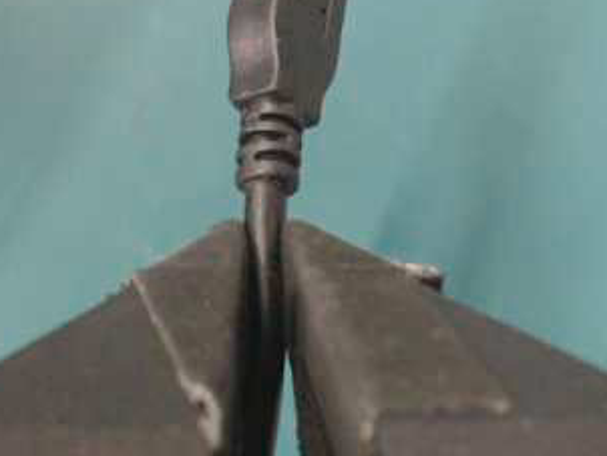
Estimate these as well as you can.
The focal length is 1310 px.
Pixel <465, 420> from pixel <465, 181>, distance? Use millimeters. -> 139 millimeters.
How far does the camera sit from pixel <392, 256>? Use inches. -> 8.7 inches.
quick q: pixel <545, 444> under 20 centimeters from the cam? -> Yep.
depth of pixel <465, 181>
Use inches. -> 9.0 inches.
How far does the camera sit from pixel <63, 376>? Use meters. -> 0.098 meters.
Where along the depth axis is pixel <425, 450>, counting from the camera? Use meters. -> 0.090 meters.
